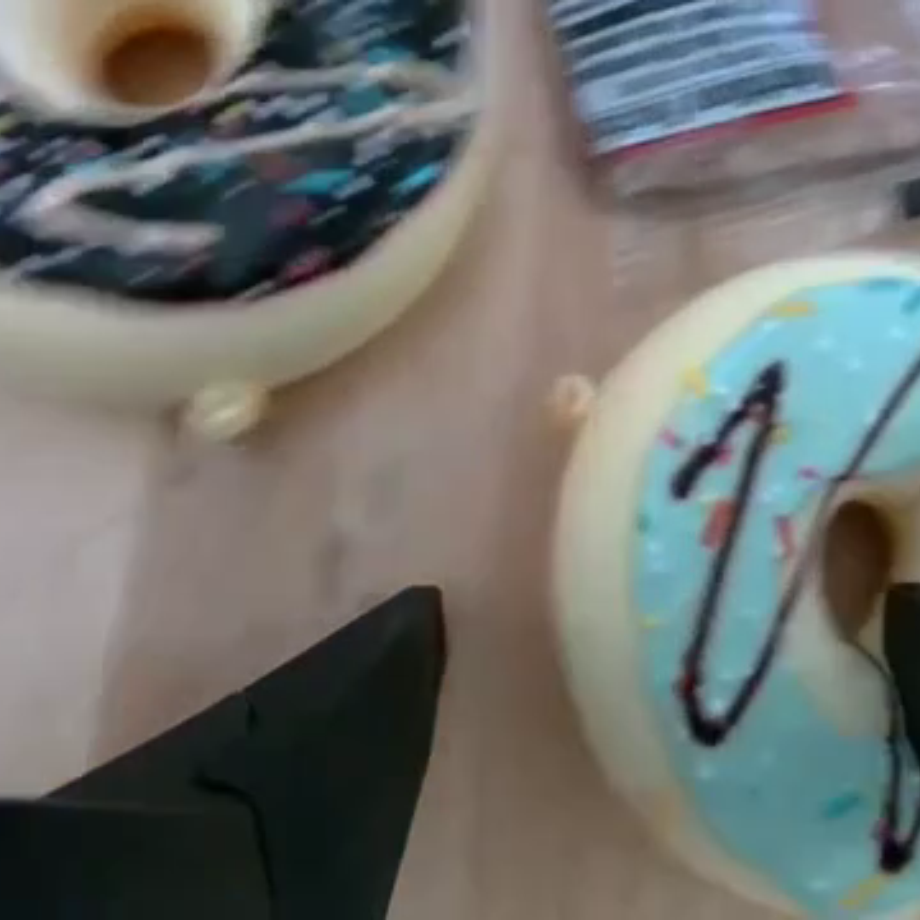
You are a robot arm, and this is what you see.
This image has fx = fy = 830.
Should the jaws be shifted right to match up with the chocolate-iced donut at (139, 177)? Answer yes or no. Answer: no
Should you shift left or right to be lined up with the chocolate drizzle at (798, 583)? Answer: right
Compute the depth of the chocolate-iced donut at (139, 177) in camera coordinates. Answer: ~8.3 centimeters
